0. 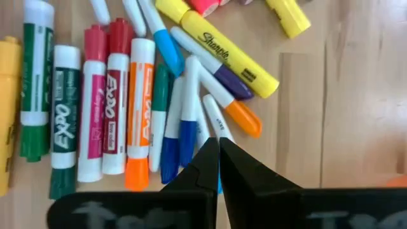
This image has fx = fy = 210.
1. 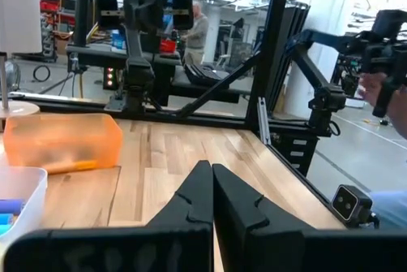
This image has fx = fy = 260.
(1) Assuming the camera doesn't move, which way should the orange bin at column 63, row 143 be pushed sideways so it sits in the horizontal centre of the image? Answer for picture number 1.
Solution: right
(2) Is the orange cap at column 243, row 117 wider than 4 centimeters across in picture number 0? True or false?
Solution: false
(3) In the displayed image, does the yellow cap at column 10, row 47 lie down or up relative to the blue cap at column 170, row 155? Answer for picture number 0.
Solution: up
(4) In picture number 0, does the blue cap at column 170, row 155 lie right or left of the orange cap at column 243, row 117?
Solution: left
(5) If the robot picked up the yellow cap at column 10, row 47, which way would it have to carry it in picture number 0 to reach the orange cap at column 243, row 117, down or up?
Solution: down
